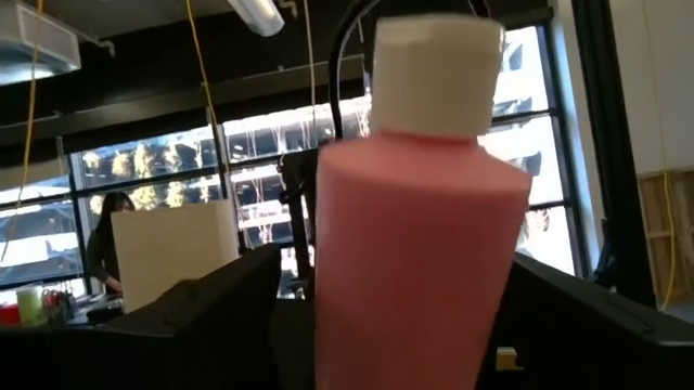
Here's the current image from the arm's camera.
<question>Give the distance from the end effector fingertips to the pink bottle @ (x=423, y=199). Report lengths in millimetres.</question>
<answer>50 millimetres.</answer>
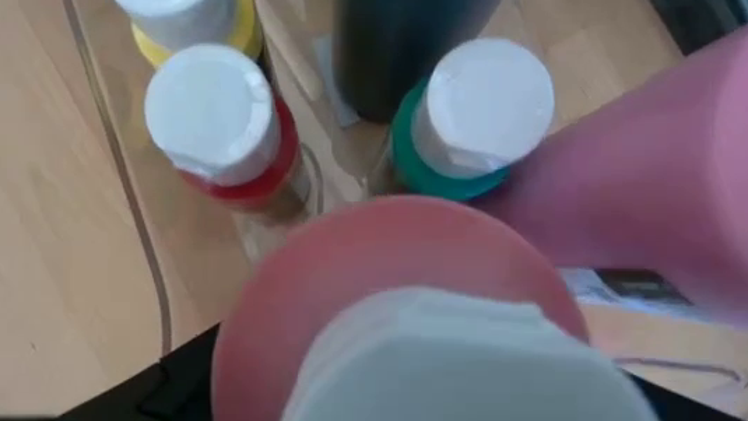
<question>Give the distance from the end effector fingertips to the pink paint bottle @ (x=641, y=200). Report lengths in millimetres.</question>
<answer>60 millimetres.</answer>
